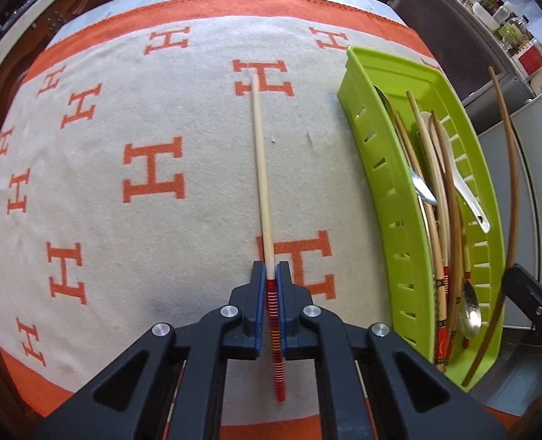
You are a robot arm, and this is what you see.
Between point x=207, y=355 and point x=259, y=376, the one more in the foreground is point x=207, y=355.
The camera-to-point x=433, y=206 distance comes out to 13.9 centimetres.
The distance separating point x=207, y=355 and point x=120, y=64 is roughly 24.5 centimetres.
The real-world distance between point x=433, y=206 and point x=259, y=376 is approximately 17.5 centimetres.
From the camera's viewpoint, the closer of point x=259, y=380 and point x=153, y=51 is point x=259, y=380.
